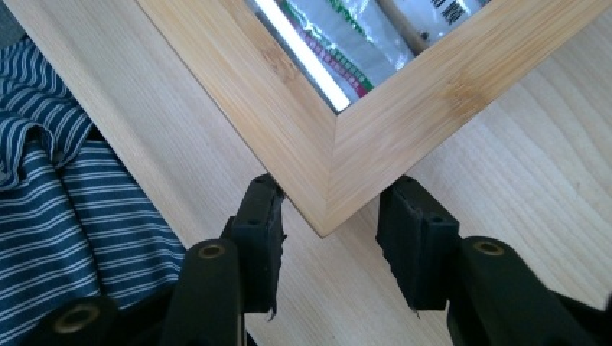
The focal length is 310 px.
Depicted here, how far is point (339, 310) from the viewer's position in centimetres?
19.6

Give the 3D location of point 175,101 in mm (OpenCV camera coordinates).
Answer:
(-84, -46, 203)

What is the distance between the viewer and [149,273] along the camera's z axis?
0.23 metres

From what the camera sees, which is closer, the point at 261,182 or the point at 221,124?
the point at 261,182

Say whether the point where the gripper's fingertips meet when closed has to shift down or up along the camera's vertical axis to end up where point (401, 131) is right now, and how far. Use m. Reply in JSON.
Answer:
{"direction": "up", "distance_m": 0.021}

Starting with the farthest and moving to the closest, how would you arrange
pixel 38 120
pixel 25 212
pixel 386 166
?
pixel 38 120 > pixel 25 212 > pixel 386 166

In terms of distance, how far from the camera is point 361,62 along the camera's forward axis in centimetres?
12.8

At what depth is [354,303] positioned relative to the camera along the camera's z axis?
196 millimetres

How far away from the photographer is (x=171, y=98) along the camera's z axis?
0.666 ft

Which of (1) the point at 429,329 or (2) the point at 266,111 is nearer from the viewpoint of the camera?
(2) the point at 266,111

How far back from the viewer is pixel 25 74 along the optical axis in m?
0.29

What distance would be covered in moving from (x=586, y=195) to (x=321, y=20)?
0.648 feet

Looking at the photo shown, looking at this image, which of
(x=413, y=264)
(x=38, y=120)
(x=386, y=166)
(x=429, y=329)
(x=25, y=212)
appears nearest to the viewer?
(x=413, y=264)

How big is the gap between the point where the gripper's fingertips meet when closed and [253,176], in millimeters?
98

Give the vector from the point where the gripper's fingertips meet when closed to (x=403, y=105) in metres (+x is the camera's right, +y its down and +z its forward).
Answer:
(0.026, -0.031, 0.000)

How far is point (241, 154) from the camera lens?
0.659 ft

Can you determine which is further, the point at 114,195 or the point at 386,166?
the point at 114,195

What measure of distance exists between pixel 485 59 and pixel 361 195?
0.229 feet

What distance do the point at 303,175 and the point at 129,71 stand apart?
16.9 cm

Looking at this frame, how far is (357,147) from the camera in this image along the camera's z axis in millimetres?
113

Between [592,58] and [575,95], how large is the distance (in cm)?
2.6

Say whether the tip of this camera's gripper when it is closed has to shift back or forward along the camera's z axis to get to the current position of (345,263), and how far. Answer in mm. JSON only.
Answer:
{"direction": "forward", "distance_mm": 85}

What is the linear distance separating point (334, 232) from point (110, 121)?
0.16 meters

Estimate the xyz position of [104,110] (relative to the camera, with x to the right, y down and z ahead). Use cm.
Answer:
(-13.2, -4.1, 20.4)

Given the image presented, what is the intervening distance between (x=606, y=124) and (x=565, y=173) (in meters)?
0.04

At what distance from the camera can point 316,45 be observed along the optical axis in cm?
12.5

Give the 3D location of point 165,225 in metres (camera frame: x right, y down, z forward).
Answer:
(-0.106, 0.040, 0.238)
